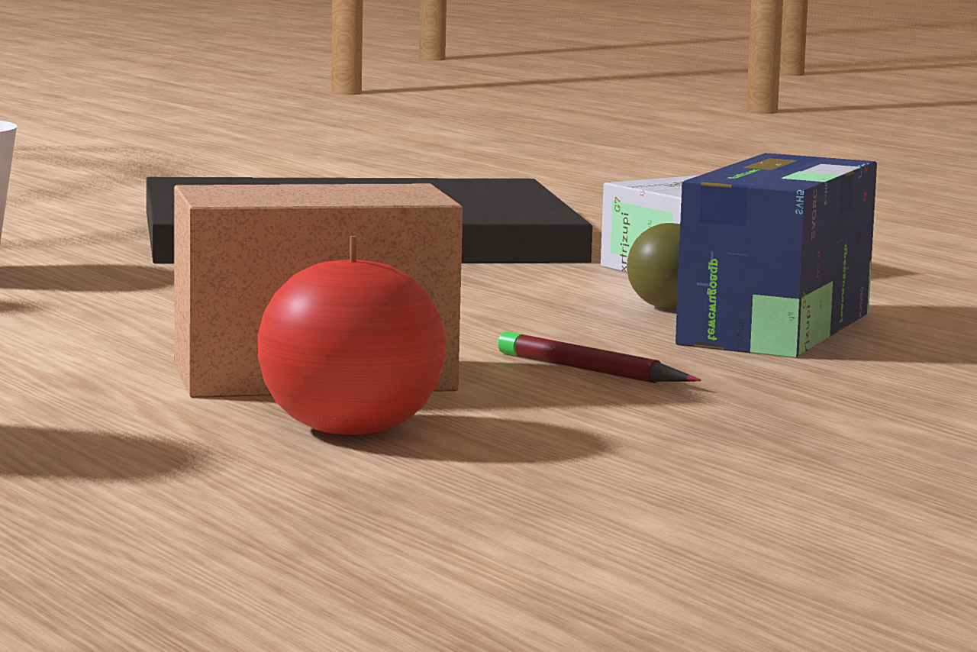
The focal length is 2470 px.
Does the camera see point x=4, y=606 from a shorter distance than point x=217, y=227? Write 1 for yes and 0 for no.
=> 1
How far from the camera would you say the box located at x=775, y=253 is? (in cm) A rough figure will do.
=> 114
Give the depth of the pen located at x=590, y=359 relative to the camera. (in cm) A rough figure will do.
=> 110
